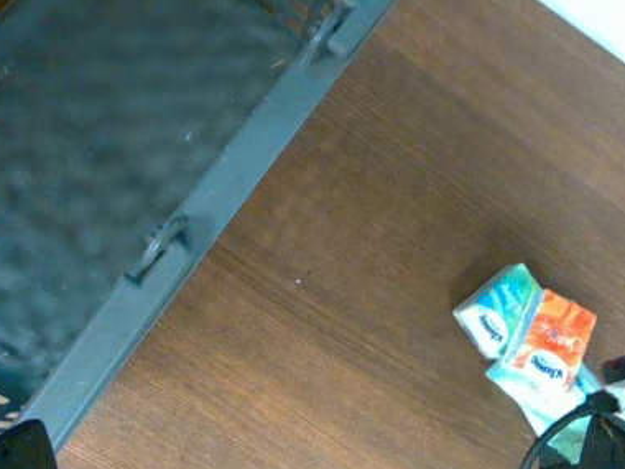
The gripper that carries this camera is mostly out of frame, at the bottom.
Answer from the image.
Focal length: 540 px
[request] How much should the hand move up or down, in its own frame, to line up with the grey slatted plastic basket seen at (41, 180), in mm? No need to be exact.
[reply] Down 56 millimetres
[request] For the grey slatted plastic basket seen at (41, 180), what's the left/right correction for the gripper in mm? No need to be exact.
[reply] Left 219 millimetres
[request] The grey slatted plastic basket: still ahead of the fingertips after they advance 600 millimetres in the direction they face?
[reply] No
